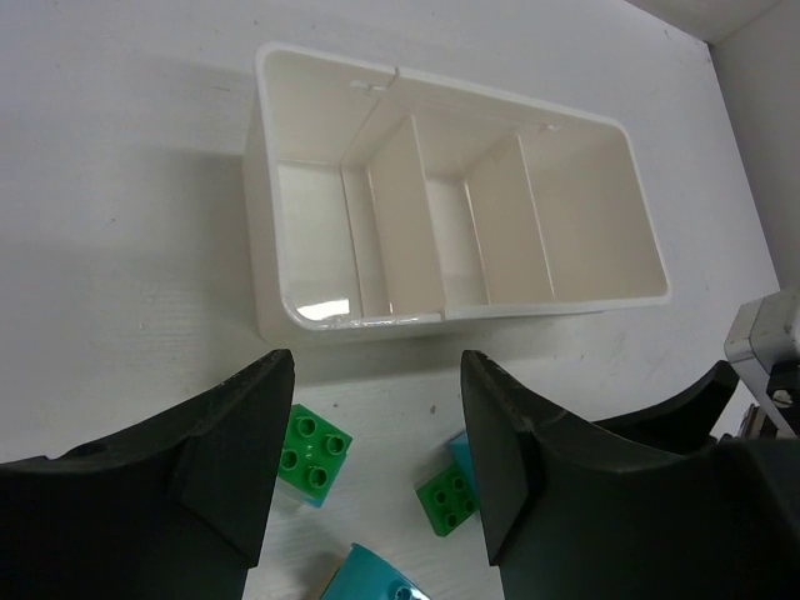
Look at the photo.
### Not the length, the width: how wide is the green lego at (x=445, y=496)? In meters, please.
0.033 m.

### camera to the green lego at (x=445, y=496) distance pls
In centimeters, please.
30.9 cm.

